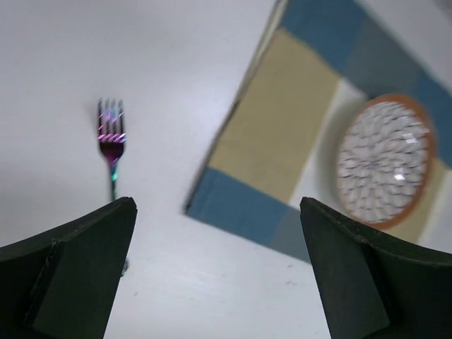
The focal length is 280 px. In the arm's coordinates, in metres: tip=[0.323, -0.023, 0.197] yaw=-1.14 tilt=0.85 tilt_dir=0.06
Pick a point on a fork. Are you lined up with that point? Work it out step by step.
Fork: pixel (111, 127)
Going straight down, the gripper lands at: (162, 171)
Gap right in the image ≈ -0.053 m
Gap up in the image ≈ 0.048 m
Image right, in the arm's axes = (cos(yaw), sin(yaw)) = (cos(-1.14), sin(-1.14)) = (0.418, -0.909)
Image up, in the arm's axes = (-sin(yaw), cos(yaw)) = (0.909, 0.418)
Move = gap right · image right + gap up · image up = -0.053 · (0.418, -0.909) + 0.048 · (0.909, 0.418) = (0.021, 0.068) m
Goal = tip + move = (0.323, -0.023) + (0.021, 0.068) = (0.344, 0.045) m
Length of the move = √(0.021² + 0.068²) = 0.071 m
Lined up (within 0.02 m)? 0.071 ≥ 0.02, so no
